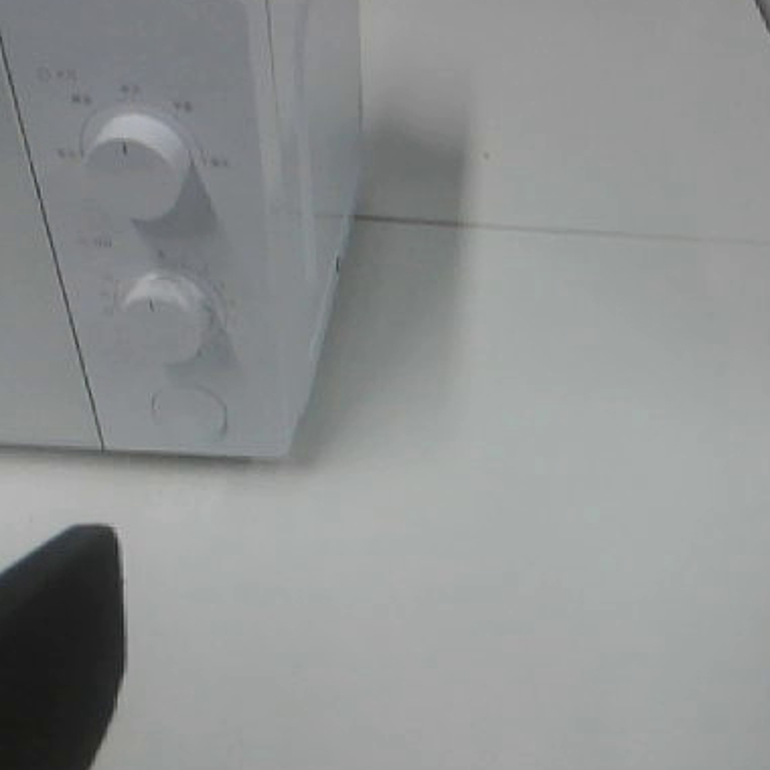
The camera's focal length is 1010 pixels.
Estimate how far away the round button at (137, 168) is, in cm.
37.8
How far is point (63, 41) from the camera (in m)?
0.35
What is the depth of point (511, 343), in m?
0.57
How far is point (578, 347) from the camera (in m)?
0.57
